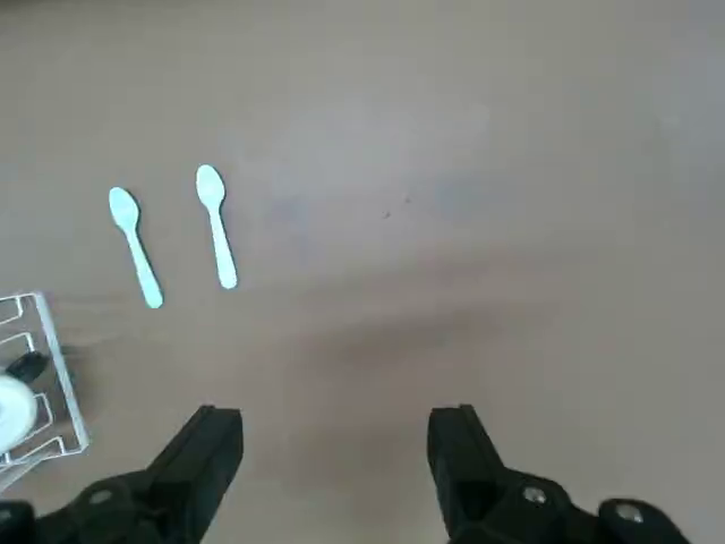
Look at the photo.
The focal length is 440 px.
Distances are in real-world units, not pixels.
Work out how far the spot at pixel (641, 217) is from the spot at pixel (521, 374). About 10.0 inches.
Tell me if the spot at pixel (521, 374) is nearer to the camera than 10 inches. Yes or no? No.
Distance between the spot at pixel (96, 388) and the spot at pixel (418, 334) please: About 17.5 inches.
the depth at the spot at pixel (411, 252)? About 22.2 inches.
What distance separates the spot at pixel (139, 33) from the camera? About 20.6 inches.
